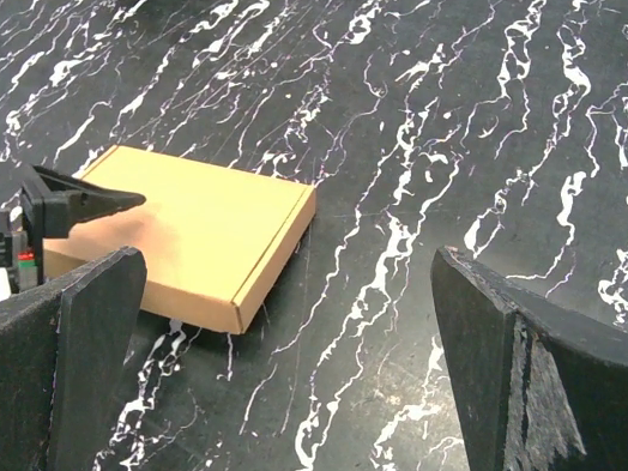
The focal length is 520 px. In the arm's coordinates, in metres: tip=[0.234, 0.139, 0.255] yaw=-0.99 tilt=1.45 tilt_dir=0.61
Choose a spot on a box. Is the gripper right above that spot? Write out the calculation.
Box: at (199, 230)
Where the gripper would land: (371, 415)
Error right in the image ≈ -0.113 m
Error up in the image ≈ 0.125 m
Image right, in the arm's axes = (cos(yaw), sin(yaw)) = (cos(-0.99), sin(-0.99)) = (0.549, -0.836)
Image up, in the arm's axes = (-sin(yaw), cos(yaw)) = (0.836, 0.549)
Move = error right * image right + error up * image up = -0.113 * (0.549, -0.836) + 0.125 * (0.836, 0.549) = (0.042, 0.163) m
Goal = tip + move = (0.234, 0.139) + (0.042, 0.163) = (0.276, 0.302) m
Length of the move = sqrt(0.042^2 + 0.163^2) = 0.168 m
Lined up (within 0.02 m)? 0.168 >= 0.02, so no
